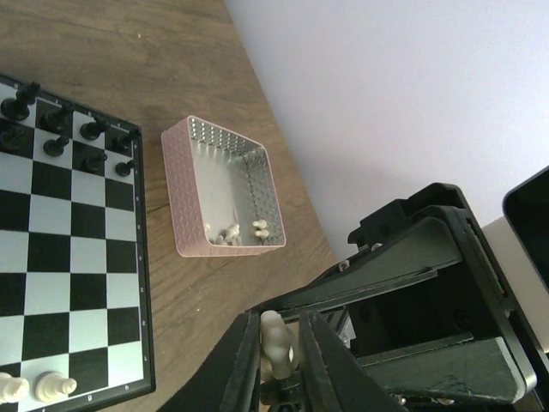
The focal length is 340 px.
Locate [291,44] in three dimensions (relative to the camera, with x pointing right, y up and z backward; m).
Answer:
(0.029, 0.359, -0.730)

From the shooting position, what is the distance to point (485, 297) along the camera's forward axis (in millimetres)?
117

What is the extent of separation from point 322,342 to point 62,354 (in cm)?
26.8

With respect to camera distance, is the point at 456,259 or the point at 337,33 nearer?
the point at 456,259

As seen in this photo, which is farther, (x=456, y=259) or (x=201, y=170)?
(x=201, y=170)

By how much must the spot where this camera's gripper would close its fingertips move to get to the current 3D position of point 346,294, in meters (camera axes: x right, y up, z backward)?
(0.022, 0.007, -0.013)

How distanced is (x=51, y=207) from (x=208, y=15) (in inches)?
20.19

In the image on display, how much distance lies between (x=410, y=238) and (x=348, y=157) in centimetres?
64.5

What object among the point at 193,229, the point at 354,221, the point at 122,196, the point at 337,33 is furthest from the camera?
the point at 354,221

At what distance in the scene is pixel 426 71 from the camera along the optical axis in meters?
0.638

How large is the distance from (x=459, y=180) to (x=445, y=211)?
24.11 inches

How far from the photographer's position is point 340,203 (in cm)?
78.0

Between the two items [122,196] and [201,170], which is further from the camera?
[201,170]

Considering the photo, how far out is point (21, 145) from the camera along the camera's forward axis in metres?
0.277

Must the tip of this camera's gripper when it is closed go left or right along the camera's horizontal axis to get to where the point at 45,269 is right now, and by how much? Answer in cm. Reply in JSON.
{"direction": "left", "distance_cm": 18.6}

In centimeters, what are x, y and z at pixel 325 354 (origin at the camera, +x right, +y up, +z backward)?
(0.9, -2.9, -6.7)

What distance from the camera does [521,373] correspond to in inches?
4.22

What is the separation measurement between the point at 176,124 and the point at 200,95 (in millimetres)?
137

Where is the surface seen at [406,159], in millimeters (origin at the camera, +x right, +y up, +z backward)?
(266, 103, -696)

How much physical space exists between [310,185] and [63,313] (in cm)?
60.5

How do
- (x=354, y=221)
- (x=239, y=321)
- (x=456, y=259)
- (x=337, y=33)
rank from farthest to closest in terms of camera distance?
(x=354, y=221), (x=337, y=33), (x=456, y=259), (x=239, y=321)

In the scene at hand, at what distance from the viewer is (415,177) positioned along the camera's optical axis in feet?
2.291

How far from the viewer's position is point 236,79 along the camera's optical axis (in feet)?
2.133

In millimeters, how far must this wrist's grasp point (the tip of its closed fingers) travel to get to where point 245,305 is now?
391

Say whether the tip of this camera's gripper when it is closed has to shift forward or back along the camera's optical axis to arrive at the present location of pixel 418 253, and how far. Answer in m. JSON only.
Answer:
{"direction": "forward", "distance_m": 0.024}

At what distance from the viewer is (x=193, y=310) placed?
39.3 cm

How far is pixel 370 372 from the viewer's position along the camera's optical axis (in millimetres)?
100
